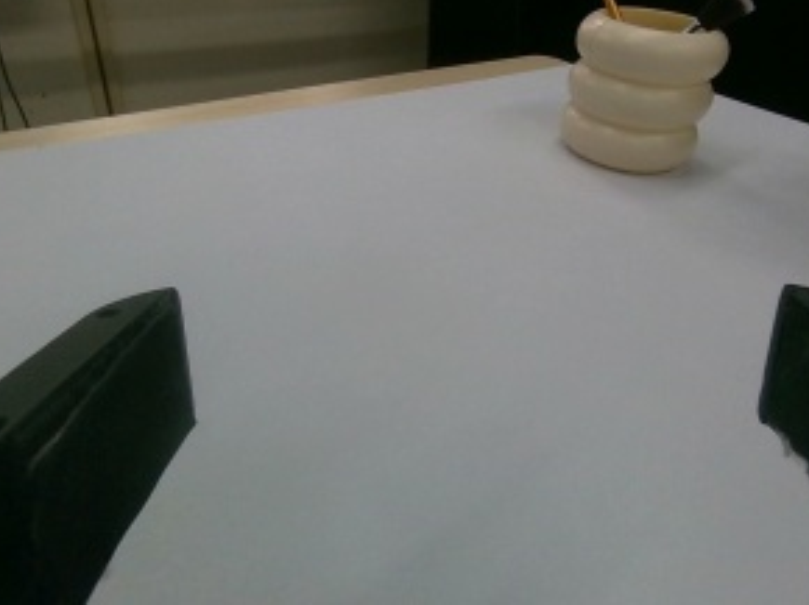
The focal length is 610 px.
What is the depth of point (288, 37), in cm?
164.4
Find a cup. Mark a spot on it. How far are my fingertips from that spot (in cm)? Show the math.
Where the fingertips would meet: pixel (464, 311), depth ≈ 11.4 cm
Cup: pixel (648, 65), depth ≈ 39.5 cm
Ahead = object depth − fingertip depth = 39.5 − 11.4 = 28.1 cm
Right of the fingertips ≈ 14.5 cm
Down from the fingertips ≈ -14.2 cm
Total distance = √(ahead² + right² + down²) = √(28.1² + 14.5² + (-14.2)²) = 34.7 cm
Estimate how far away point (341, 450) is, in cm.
21.7
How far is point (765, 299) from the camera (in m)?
0.318
